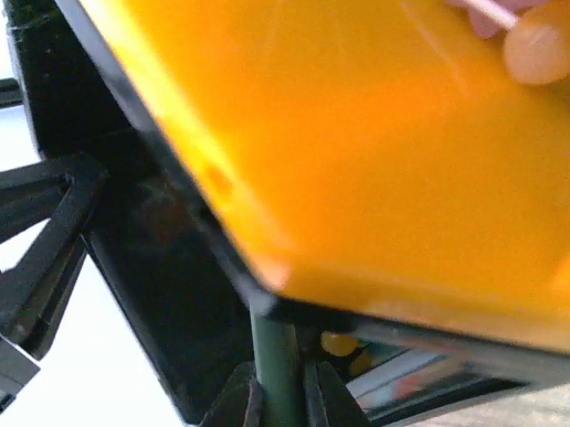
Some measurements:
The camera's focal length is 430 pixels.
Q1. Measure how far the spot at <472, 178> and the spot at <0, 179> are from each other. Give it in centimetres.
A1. Roughly 16.6 cm.

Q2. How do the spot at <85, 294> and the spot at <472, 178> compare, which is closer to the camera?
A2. The spot at <472, 178> is closer.

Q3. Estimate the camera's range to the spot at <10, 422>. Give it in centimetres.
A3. It's roughly 51.7 cm from the lens.

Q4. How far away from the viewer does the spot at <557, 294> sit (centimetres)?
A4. Approximately 6.4 cm.

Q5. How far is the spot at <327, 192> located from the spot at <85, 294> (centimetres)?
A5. Around 61.6 cm, point to point.

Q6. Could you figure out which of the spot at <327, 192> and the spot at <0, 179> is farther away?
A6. The spot at <0, 179> is farther.

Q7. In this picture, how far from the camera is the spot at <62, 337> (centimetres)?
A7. Roughly 56.8 cm.

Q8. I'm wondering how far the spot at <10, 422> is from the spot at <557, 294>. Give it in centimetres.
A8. Looks like 64.4 cm.

